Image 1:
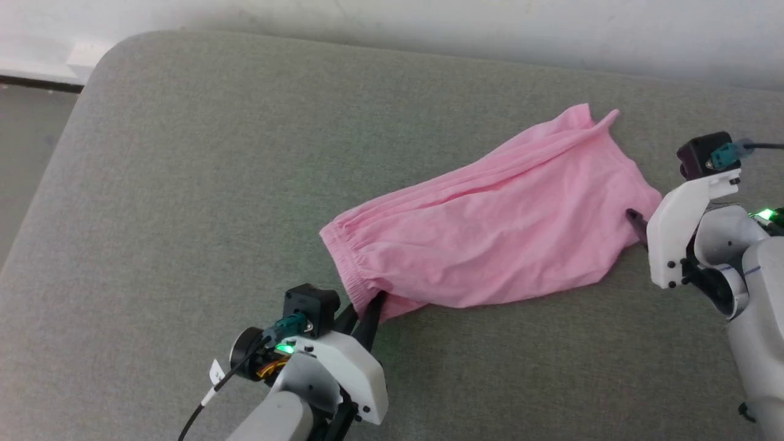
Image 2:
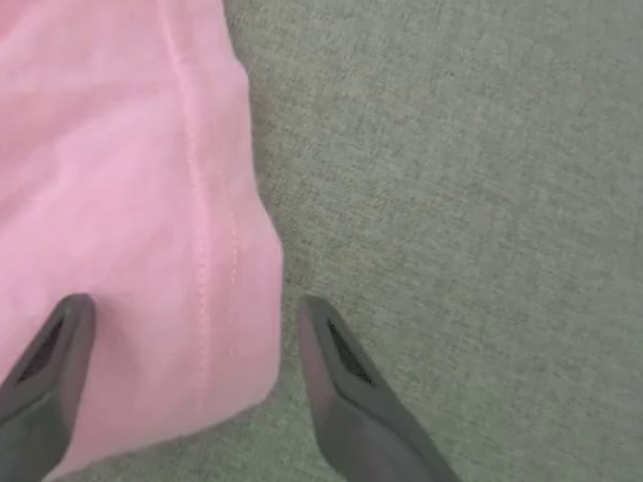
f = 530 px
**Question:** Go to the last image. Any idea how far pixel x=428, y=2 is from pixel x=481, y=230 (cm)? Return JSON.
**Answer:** {"estimate_cm": 7.9}

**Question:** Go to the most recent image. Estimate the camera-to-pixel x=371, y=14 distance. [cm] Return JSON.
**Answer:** {"estimate_cm": 17.7}

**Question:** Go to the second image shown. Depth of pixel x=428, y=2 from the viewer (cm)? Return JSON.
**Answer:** {"estimate_cm": 18.7}

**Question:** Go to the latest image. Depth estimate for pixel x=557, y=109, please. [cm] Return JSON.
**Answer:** {"estimate_cm": 18.8}

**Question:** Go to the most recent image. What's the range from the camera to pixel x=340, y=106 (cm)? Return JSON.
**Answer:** {"estimate_cm": 16.2}

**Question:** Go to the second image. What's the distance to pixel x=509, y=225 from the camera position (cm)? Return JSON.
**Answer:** {"estimate_cm": 16.8}

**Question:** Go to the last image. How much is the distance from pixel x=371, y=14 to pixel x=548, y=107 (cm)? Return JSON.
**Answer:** {"estimate_cm": 6.3}

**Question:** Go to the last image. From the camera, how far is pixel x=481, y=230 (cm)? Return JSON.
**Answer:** {"estimate_cm": 16.5}

